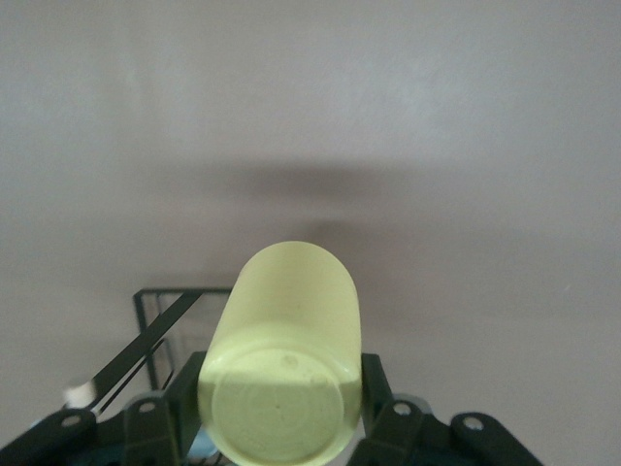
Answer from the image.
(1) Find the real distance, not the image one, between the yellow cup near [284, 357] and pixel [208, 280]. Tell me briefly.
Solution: The Euclidean distance from the yellow cup near [284, 357] to pixel [208, 280] measures 276 millimeters.
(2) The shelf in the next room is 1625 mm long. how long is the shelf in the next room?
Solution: 1625 mm
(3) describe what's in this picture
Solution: A pale yellow-green cup, seen from its base, sits between black gripper parts in front of a plain light grey surface, with a black wire frame behind it on the left.
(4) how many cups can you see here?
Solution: just one
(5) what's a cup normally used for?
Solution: holding drinks
